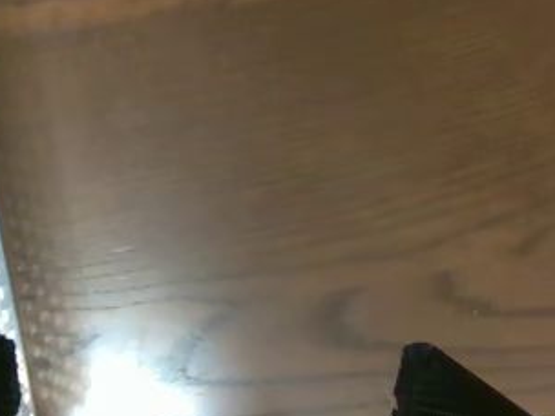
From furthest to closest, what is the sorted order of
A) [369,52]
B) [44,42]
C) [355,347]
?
[355,347] > [369,52] > [44,42]

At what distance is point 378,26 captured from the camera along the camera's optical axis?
0.35 meters

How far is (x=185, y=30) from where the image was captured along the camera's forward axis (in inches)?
13.33

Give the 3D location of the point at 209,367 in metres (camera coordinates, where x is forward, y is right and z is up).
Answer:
(0.370, -0.043, -0.098)

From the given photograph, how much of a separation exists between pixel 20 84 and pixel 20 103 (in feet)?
0.04

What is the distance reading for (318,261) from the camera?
37.0 centimetres

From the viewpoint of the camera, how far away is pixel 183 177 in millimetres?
351

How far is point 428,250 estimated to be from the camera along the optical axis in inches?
14.92

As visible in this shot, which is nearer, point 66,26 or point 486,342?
point 66,26

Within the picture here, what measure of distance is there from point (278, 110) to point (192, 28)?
7.0cm

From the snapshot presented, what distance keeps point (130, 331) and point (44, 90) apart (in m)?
0.15

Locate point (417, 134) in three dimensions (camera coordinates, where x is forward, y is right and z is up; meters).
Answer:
(0.368, 0.083, 0.045)

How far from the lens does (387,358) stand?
385mm

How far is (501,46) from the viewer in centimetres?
36.8

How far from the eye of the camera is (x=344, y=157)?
36.3cm

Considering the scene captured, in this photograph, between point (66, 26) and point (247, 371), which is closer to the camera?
point (66, 26)

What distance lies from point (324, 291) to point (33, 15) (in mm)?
239

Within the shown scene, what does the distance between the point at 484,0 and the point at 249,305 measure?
9.09 inches

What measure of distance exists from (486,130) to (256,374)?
0.20m

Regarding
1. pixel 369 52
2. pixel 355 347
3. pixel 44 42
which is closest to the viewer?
pixel 44 42

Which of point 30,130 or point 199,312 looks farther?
point 199,312

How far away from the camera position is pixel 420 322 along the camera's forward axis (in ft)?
1.26

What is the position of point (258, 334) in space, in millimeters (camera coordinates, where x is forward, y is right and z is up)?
(371, -13, -78)
